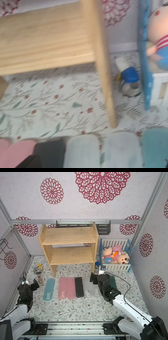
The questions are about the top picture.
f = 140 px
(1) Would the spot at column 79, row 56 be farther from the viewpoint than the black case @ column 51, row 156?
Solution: No
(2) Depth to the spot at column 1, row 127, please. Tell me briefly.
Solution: 0.431 m from the camera.
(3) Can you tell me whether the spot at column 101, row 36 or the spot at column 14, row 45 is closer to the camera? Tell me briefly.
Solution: The spot at column 101, row 36 is nearer.
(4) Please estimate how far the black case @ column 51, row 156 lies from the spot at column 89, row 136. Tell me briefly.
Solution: Roughly 0.091 m in a straight line.
